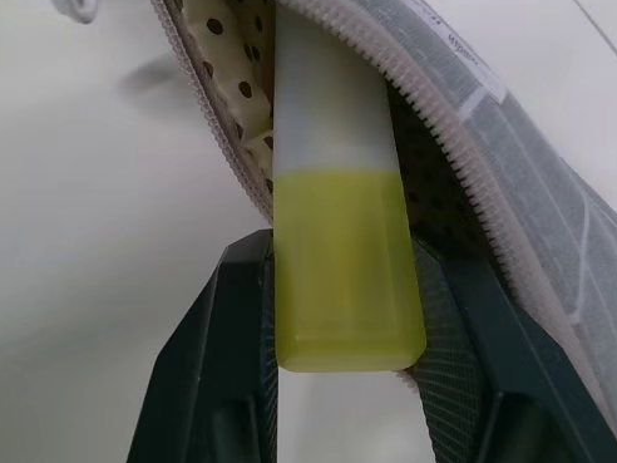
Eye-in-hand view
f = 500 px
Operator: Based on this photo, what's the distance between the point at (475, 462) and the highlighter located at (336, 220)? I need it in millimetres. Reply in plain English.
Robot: Just about 41 mm.
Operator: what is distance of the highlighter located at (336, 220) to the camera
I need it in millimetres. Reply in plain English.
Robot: It's about 86 mm away.
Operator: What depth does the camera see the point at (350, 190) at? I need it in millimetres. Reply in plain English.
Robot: The camera is 88 mm from the point at (350, 190).
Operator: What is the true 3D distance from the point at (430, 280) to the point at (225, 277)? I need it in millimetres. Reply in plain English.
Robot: That's roughly 33 mm.
